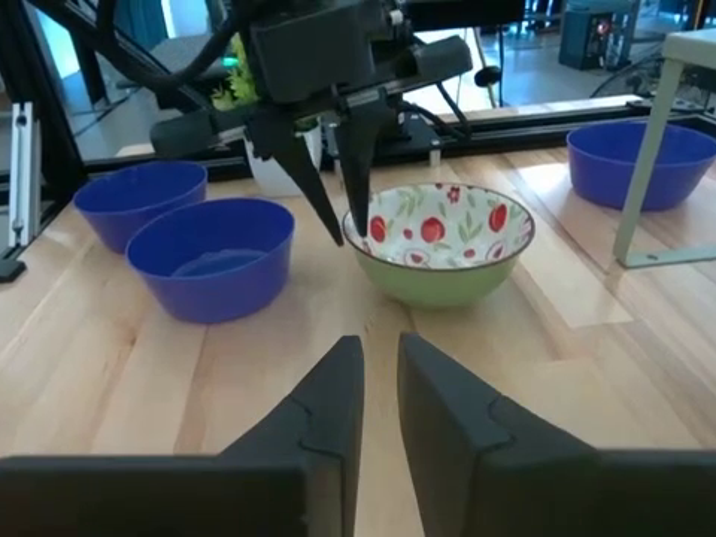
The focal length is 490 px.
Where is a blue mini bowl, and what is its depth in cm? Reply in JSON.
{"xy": [209, 254], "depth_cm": 40.1}
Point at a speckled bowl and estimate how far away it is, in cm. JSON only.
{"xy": [448, 239], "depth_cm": 36.2}
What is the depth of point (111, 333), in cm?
33.2
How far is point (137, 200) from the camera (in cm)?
47.2
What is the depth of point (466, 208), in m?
0.356
